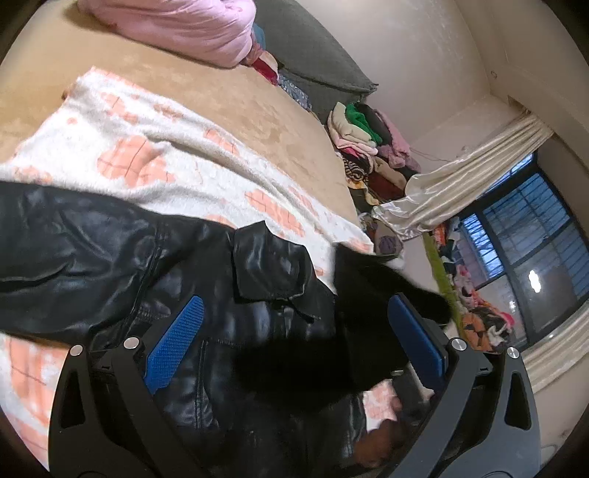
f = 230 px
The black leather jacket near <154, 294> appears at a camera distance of 204 mm.
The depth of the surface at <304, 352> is 337 mm.
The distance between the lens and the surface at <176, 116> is 364 mm.
